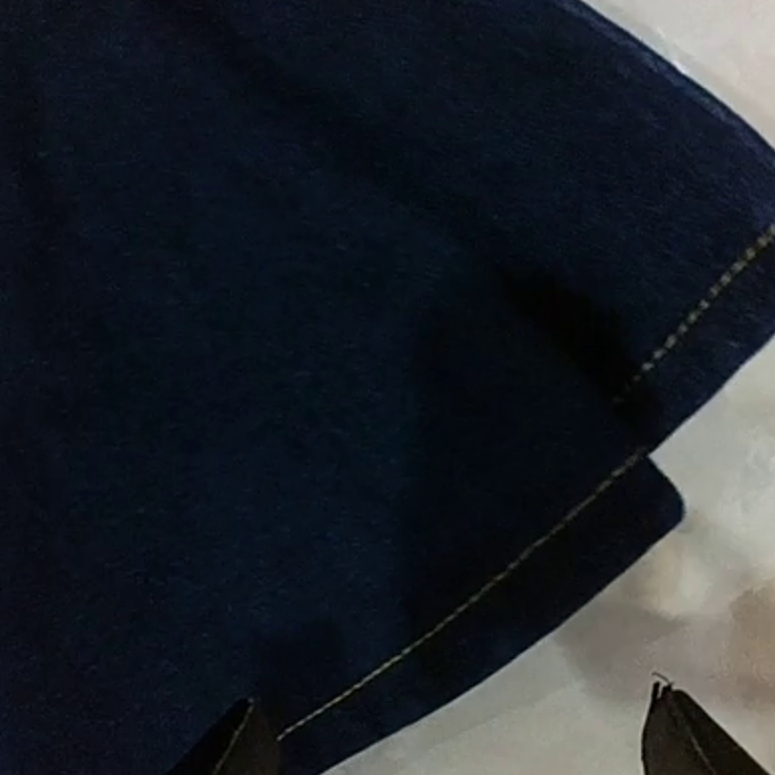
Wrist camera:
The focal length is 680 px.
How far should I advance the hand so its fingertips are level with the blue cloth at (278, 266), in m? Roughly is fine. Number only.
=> 0.05
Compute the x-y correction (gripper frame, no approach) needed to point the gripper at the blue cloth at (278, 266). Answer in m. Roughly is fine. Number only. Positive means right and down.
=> (-0.03, -0.06)
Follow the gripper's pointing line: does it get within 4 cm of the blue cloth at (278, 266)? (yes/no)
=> No.
